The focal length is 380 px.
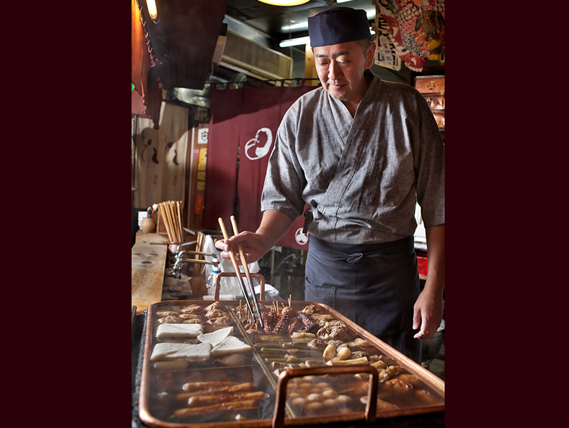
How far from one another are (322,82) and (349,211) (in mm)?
388

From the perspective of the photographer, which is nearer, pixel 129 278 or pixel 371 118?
pixel 129 278

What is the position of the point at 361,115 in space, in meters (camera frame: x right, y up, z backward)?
(0.23, 0.29, -1.13)

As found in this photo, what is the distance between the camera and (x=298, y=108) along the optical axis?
1246 millimetres

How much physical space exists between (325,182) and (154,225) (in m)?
0.51

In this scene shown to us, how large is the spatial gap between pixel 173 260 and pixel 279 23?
2.43ft

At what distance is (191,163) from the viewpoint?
115cm

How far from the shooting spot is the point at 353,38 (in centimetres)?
102

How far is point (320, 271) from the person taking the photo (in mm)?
1327

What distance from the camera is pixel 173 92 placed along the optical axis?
1.11 metres

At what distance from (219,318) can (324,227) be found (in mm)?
438

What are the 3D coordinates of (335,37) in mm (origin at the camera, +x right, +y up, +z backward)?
(133, 458, -993)

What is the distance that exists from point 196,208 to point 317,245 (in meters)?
0.44

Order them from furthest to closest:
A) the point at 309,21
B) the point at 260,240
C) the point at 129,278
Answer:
the point at 260,240 > the point at 309,21 > the point at 129,278

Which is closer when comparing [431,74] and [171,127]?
[171,127]

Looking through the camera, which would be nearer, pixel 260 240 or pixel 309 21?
pixel 309 21

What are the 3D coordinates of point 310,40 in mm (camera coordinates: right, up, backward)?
(70, 465, -1030)

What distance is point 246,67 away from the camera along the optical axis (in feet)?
3.86

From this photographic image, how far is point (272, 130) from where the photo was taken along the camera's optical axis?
1.70 metres

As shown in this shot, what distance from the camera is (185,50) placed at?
3.49 ft

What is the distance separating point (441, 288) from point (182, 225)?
2.57 feet

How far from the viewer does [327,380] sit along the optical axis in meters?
0.73

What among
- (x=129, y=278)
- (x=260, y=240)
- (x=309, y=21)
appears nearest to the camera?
(x=129, y=278)
